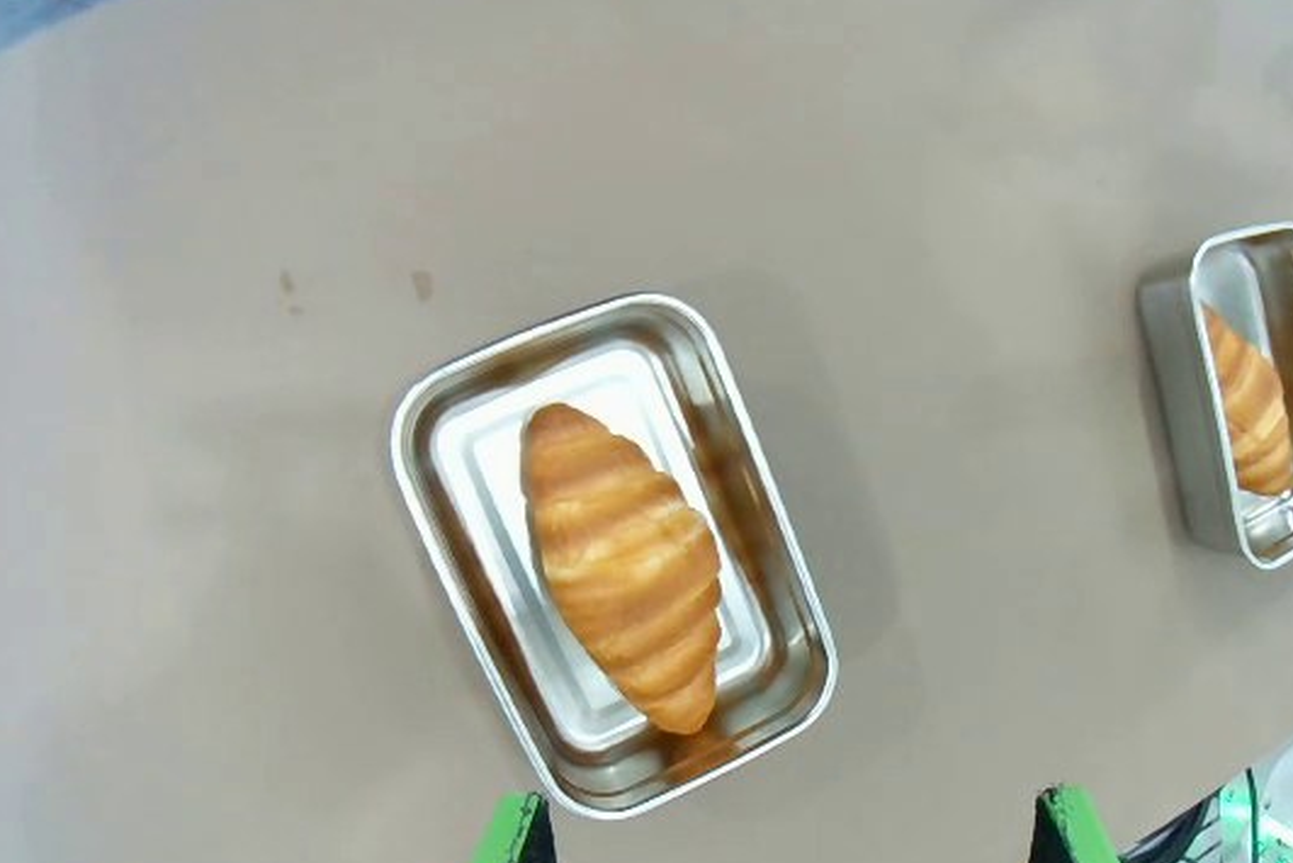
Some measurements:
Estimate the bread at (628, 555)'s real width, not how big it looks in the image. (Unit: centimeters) approx. 6.4 cm
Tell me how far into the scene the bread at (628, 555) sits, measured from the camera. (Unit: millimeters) approx. 328 mm
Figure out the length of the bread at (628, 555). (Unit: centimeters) approx. 12.6 cm
